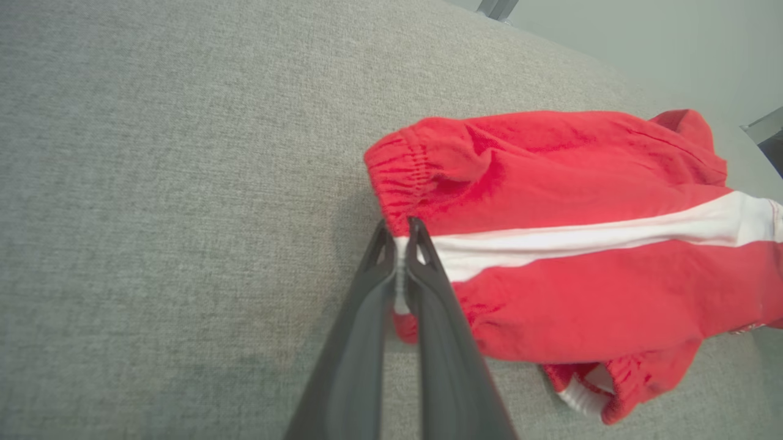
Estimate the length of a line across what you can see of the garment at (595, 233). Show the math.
Actual size ≈ 14.6 cm
Endpoints: (524, 113), (680, 377)
Apparent size = √((680 - 524)² + (377 - 113)²) = 307 px
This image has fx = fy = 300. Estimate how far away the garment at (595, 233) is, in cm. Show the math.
Depth = focal length × actual size / apparent size = 300 × 14.6 / 307 = 14.3 cm
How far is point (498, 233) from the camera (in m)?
0.129
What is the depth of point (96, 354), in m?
0.090
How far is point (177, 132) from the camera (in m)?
0.128
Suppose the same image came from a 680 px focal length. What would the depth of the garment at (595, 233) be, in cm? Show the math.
Depth = focal length × actual size / apparent size = 680 × 14.6 / 307 = 32.3 cm
